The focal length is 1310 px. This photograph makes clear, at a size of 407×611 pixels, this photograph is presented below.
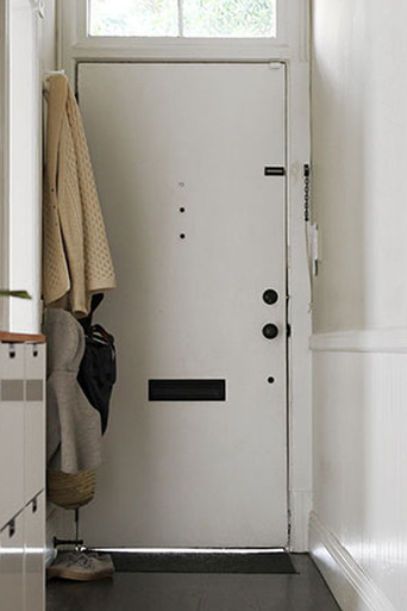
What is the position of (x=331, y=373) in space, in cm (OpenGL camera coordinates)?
(46, -25, -477)

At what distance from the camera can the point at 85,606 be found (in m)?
4.31

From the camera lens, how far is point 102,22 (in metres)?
5.58

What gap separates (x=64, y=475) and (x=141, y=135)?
1.53 metres

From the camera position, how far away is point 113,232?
5520mm

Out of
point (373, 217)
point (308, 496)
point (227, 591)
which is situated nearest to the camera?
point (373, 217)

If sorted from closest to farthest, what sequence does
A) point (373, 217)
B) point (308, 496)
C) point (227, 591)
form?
point (373, 217), point (227, 591), point (308, 496)

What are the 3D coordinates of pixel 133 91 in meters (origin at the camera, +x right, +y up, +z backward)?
(-0.30, 0.91, -5.55)

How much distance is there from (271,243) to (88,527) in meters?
1.40

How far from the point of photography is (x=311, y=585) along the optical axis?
185 inches

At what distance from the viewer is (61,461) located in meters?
4.72

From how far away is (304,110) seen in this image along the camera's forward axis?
5.55 meters

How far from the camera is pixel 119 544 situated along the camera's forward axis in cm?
542

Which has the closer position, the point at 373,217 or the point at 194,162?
the point at 373,217

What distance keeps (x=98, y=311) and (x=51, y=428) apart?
86 cm

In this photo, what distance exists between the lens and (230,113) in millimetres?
5554

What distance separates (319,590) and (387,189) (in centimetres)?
170

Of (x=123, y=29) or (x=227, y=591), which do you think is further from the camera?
(x=123, y=29)

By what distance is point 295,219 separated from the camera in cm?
552

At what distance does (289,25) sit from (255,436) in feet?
5.71

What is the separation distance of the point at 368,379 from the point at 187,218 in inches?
73.3

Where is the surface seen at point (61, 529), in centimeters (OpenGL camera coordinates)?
(-57, -90, -527)

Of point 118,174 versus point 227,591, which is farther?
point 118,174
